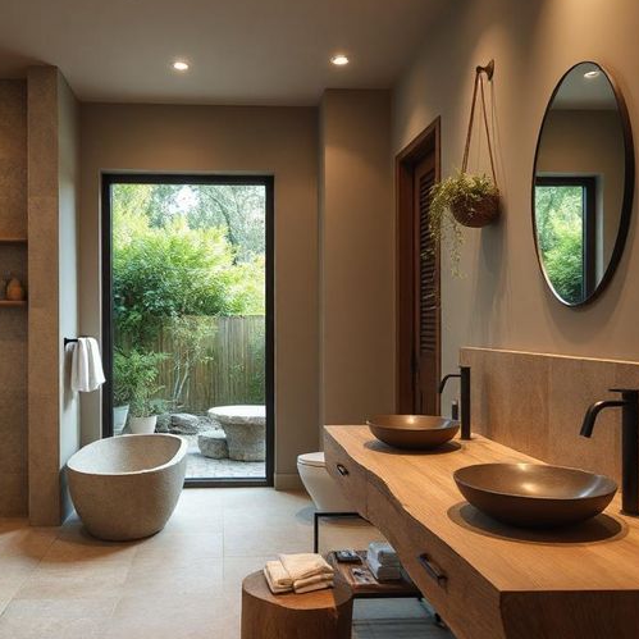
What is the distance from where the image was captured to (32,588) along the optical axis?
3027mm

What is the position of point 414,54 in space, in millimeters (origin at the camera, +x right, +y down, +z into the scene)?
(550, -1560, 4011)

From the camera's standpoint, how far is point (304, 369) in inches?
193

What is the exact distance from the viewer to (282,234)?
491cm

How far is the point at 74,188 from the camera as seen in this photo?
453 centimetres

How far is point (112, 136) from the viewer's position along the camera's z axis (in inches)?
186

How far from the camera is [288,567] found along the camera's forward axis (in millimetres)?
2151

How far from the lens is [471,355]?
9.59 ft

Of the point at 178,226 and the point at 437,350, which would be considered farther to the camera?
the point at 178,226

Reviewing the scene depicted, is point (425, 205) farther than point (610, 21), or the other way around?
point (425, 205)

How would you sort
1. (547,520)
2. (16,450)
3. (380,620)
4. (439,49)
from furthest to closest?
(16,450)
(439,49)
(380,620)
(547,520)

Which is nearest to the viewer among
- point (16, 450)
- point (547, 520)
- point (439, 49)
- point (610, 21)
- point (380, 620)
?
point (547, 520)

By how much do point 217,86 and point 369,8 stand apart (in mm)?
1383

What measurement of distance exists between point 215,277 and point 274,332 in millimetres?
620

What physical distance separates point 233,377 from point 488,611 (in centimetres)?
398

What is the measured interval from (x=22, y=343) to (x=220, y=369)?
144cm

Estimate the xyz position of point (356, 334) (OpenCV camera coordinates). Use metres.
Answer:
(0.25, 0.11, 4.58)

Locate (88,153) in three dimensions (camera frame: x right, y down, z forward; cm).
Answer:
(-168, -121, 470)

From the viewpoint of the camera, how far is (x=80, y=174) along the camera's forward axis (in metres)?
4.67

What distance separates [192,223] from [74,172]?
0.91 meters

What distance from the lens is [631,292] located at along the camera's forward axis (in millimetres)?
1861

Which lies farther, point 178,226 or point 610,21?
point 178,226

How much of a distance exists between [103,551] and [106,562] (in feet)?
0.61
